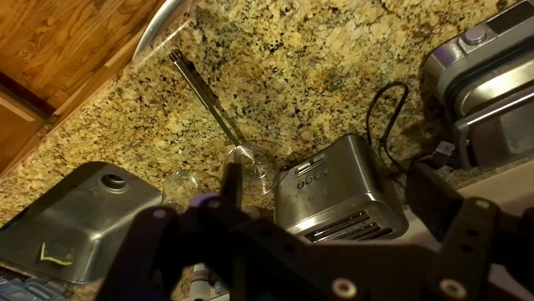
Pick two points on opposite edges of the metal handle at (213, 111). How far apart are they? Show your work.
Actual size ≈ 25.6 cm
Endpoints: (172, 52), (238, 145)
Size in the image = √((238 - 172)² + (145 - 52)²) = 114 px
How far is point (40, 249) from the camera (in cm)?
120.7
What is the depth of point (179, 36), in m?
0.570
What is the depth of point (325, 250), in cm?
9.0
